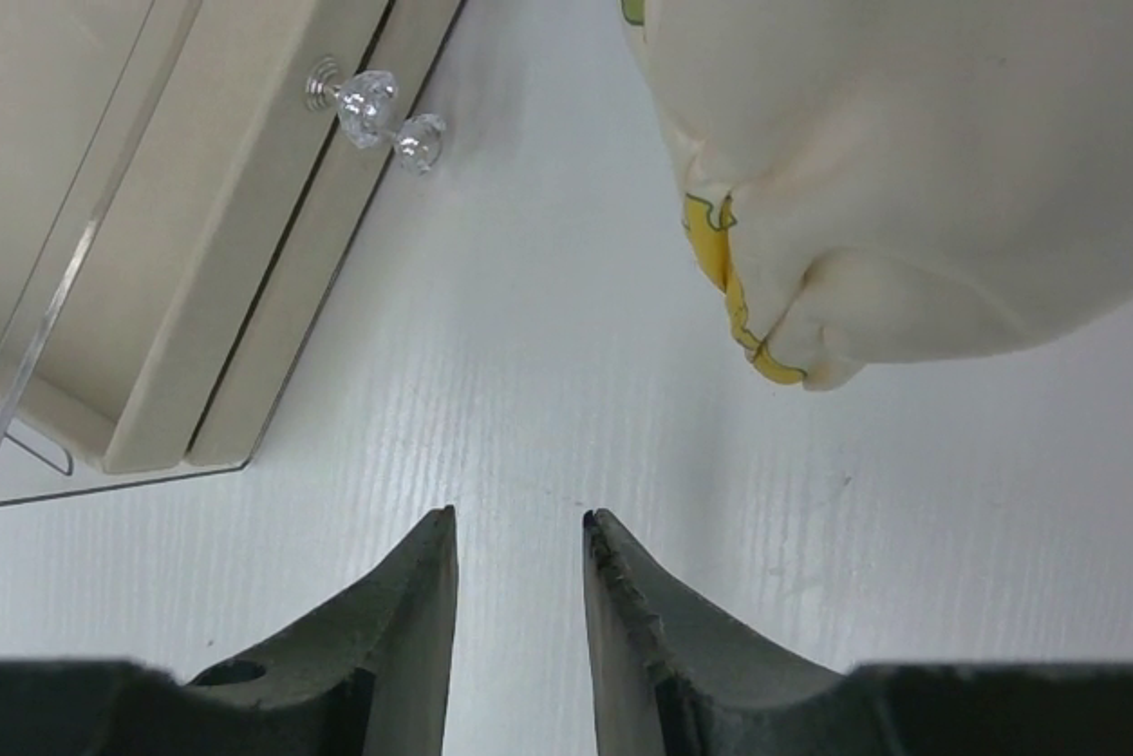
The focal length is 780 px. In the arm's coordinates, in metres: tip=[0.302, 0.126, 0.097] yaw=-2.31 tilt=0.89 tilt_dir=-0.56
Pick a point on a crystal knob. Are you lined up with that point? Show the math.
Crystal knob: at (362, 98)
Where the gripper would land if it went straight down: (583, 489)
Gap right in the image ≈ -0.046 m
Gap up in the image ≈ 0.098 m
Image right, in the arm's axes = (cos(yaw), sin(yaw)) = (cos(-2.31), sin(-2.31)) = (-0.674, -0.739)
Image up, in the arm's axes = (-sin(yaw), cos(yaw)) = (0.739, -0.674)
Move = gap right * image right + gap up * image up = -0.046 * (-0.674, -0.739) + 0.098 * (0.739, -0.674) = (0.103, -0.032) m
New position = tip + move = (0.302, 0.126) + (0.103, -0.032) = (0.405, 0.094) m
Distance to move = sqrt(0.103^2 + (-0.032)^2) = 0.108 m
Lined up (within 0.02 m)? 0.108 >= 0.02, so no
